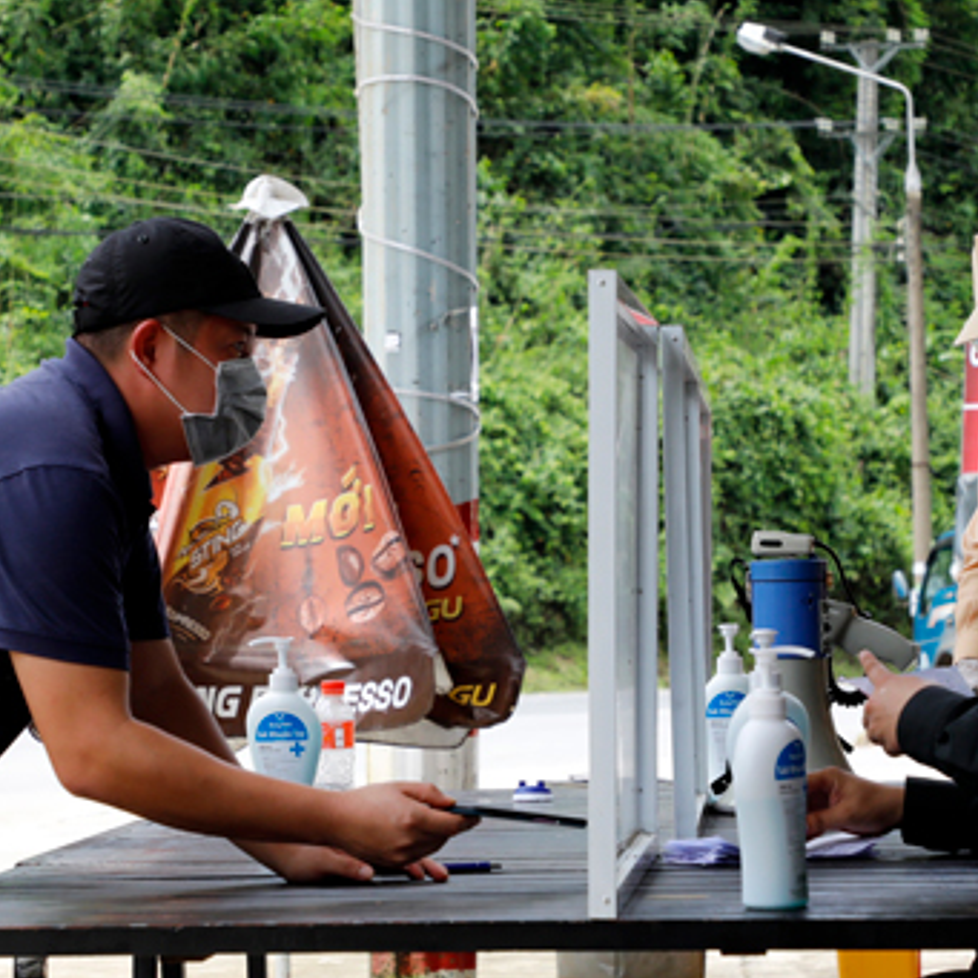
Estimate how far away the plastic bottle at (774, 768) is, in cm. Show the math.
Opposite edges: (765, 628), (772, 910)
Real size ≈ 32.8 cm
Size in pixels = √((772 - 765)² + (910 - 628)²) = 282 px
Focal length ≈ 2110 px
Distance = focal length × real size / size in pixels = 2110 × 32.8 / 282 = 245.4 cm
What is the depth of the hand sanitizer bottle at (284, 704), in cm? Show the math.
Opposite edges: (284, 637), (284, 780)
Real size ≈ 24.5 cm
Size in pixels = 780 - 637 = 143 px
Distance = focal length × real size / size in pixels = 2110 × 24.5 / 143 = 361.5 cm
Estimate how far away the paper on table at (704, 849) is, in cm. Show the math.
Opposite edges: (661, 851), (739, 851)
Real size ≈ 11.4 cm
Size in pixels = 739 - 661 = 78 px
Distance = focal length × real size / size in pixels = 2110 × 11.4 / 78 = 308.4 cm
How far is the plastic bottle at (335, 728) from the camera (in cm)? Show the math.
Opposite edges: (335, 679), (334, 789)
Real size ≈ 19.4 cm
Size in pixels = √((335 - 334)² + (789 - 679)²) = 110 px
Distance = focal length × real size / size in pixels = 2110 × 19.4 / 110 = 372.1 cm
